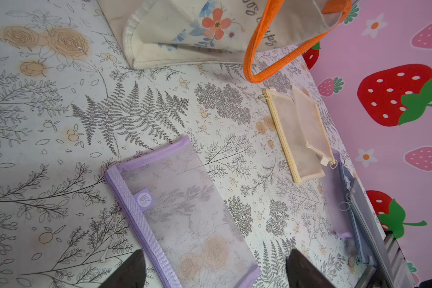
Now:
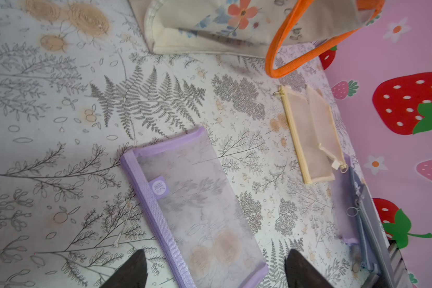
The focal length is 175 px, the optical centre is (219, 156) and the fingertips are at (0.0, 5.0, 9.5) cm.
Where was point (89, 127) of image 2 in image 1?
[72, 146]
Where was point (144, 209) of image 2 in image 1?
[130, 222]
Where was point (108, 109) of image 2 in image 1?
[90, 127]
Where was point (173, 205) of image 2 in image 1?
[160, 216]
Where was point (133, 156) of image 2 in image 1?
[116, 171]
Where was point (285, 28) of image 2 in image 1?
[257, 36]
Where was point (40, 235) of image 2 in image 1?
[26, 256]
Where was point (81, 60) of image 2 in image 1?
[61, 82]
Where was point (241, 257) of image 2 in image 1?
[233, 261]
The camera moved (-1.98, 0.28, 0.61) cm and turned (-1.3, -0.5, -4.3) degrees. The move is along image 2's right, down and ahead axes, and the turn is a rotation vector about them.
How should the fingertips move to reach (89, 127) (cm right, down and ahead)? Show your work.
Same point in image 1: (72, 146)
Lens distortion: small, but non-square pixels can throw off triangulation
Depth ≈ 18.4 cm
Right of the camera ≈ -13.7 cm
Down from the camera ≈ -2.9 cm
From the fingertips = (right, down, depth) - fingertips = (-13.7, -2.9, 18.4) - (0.0, 5.0, 9.5) = (-13.7, -7.9, 8.9) cm
Would the fingertips close on that exact spot? no
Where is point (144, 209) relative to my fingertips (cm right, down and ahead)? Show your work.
Same point in image 1: (130, 222)
Lens distortion: small
Without the rotation = (130, 222) rotated by (1.3, 0.5, 4.3) degrees = (128, 211)
Disparity in x = 128 - 144 = -16 px
Pixels from centre = 128 - 219 = -91 px
Depth = (focal length * move right - pixels from centre * move ahead) / disparity = (175 * (-1.98) - (-91) * 0.61) / (-16) = (-346.5 - (-55.51)) / (-16) = -290.99 / (-16) = 18.2 cm
Right of the camera ≈ -7.7 cm
Down from the camera ≈ 5.1 cm
From the fingertips = (right, down, depth) - fingertips = (-7.7, 5.1, 18.2) - (0.0, 5.0, 9.5) = (-7.7, 0.1, 8.7) cm
Would the fingertips close on that exact spot? no
